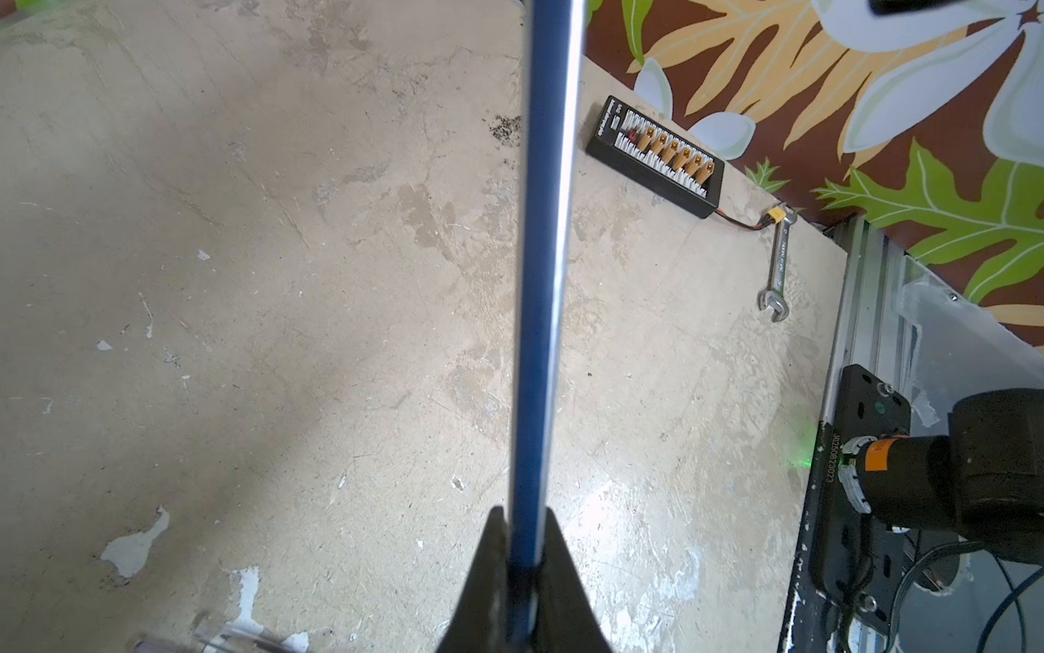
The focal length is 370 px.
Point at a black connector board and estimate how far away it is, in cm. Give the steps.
Pixel: (614, 146)
Endpoints: (597, 123), (719, 195)
Span in pixels = √((719 - 597)² + (195 - 123)²) = 142 px
Actual span ≈ 14.1 cm
Distance from the camera = focal length × actual span / span in pixels = 370 × 14.1 / 142 = 36.7 cm
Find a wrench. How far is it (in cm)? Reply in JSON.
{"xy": [770, 297], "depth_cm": 36.5}
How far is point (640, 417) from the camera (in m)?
0.290
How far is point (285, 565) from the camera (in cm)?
20.5
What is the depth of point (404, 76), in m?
0.346
